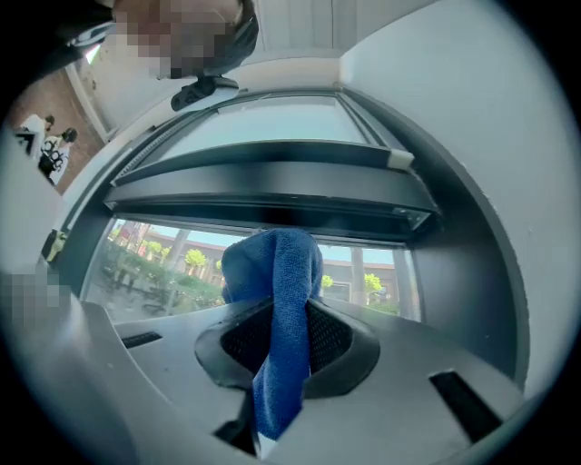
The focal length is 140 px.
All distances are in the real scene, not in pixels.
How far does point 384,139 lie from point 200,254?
15.02 inches

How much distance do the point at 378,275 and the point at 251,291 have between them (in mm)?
177

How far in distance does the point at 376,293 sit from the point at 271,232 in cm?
17.3

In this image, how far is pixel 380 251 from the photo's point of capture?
0.189 m

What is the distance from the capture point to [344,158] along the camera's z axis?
16.3 cm

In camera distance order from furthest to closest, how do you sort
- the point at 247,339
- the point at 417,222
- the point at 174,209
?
the point at 174,209 > the point at 417,222 > the point at 247,339

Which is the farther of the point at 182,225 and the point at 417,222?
the point at 182,225

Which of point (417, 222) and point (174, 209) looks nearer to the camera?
point (417, 222)

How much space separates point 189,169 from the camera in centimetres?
19.7

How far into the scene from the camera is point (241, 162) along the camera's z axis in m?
0.183

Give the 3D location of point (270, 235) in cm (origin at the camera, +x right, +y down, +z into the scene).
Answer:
(-1.7, 0.5, 11.3)

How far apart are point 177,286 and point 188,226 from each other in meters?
0.125

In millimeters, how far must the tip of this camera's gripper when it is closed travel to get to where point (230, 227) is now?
160

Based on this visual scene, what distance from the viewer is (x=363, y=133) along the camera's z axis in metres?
0.238

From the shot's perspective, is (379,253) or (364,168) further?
(379,253)

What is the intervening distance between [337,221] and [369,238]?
0.056m

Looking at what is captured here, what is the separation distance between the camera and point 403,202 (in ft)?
0.401

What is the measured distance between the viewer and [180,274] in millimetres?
224

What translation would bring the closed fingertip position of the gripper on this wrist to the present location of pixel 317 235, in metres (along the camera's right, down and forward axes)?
(0.045, -0.044, 0.089)

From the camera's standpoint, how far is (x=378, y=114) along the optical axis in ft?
0.731

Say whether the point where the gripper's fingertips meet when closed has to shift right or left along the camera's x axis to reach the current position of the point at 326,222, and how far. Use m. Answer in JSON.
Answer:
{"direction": "right", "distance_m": 0.056}

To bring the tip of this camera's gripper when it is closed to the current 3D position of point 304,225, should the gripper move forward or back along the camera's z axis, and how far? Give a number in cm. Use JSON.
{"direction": "forward", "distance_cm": 8.3}

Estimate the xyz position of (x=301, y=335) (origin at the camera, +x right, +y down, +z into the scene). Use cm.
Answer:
(0.8, 7.5, 8.2)

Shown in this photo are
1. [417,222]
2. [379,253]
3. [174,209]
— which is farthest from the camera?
[174,209]

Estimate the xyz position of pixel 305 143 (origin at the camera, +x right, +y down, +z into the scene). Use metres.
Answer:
(0.019, -0.112, 0.161)

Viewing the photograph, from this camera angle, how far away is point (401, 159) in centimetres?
14.4

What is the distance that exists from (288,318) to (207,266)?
210 millimetres
